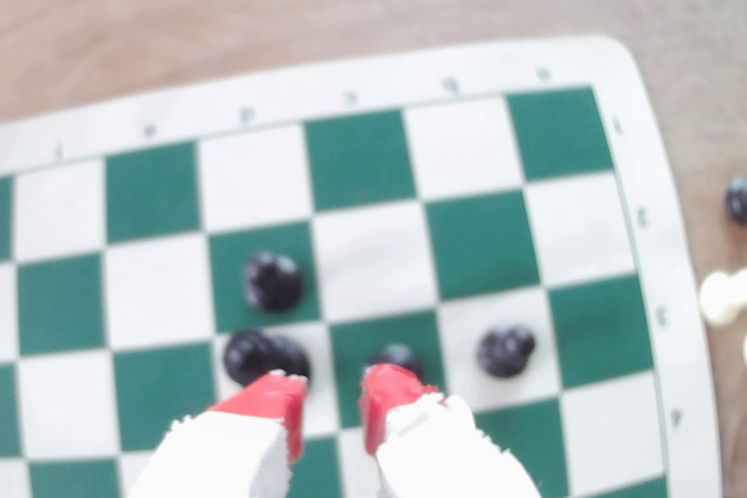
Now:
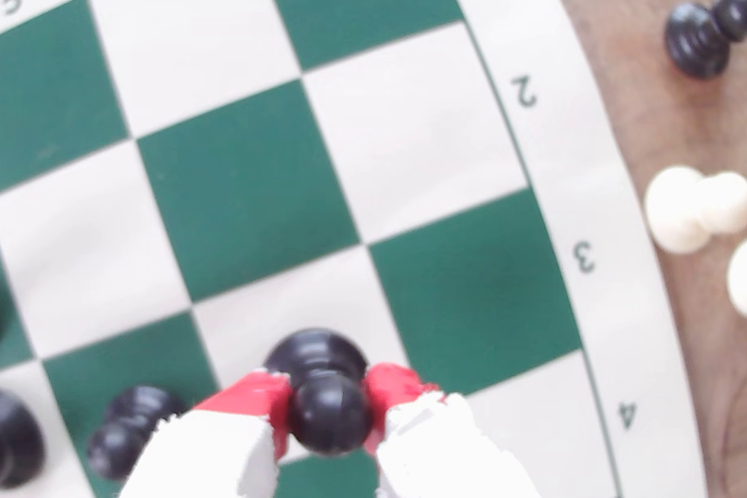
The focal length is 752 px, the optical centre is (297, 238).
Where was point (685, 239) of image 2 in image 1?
[722, 315]
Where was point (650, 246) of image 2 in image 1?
[700, 318]
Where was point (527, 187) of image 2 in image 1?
[635, 270]
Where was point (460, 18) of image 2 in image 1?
[612, 170]
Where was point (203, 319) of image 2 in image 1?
[443, 314]
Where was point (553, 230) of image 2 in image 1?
[647, 298]
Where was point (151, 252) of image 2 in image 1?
[419, 269]
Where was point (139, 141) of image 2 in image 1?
[425, 203]
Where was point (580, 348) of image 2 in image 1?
[652, 369]
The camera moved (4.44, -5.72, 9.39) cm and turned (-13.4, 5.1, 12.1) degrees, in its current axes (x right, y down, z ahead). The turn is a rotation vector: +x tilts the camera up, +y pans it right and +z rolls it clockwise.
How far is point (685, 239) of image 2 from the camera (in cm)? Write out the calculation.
In image 1: (722, 315)
Lens distortion: too large to triangulate
Depth ≈ 14.2 cm
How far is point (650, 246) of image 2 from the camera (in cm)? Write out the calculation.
In image 1: (700, 318)
Lens distortion: too large to triangulate
Depth ≈ 14.7 cm
